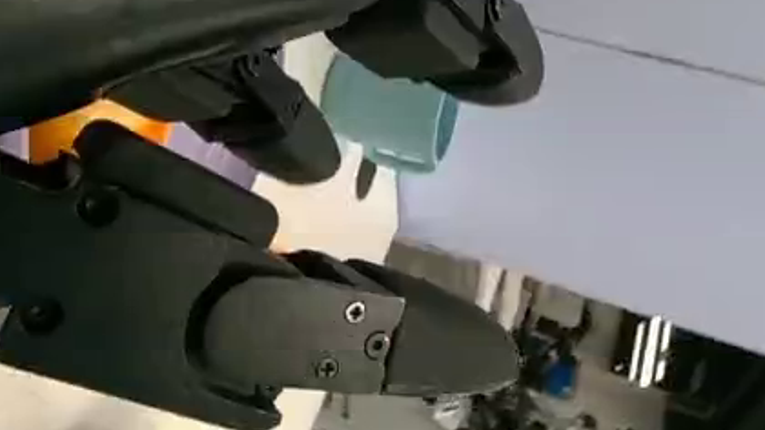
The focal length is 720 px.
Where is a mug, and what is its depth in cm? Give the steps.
Location: (403, 121)
Endpoints: (324, 97), (451, 140)
Span in the image = sqrt((451 - 324)^2 + (140 - 97)^2) = 134 px
Physical span ≈ 10.6 cm
Distance = focal length * physical span / span in the image = 720 * 10.6 / 134 = 57.0 cm
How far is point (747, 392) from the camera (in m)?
3.843
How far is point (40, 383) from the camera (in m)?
0.323
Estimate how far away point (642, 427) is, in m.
4.434
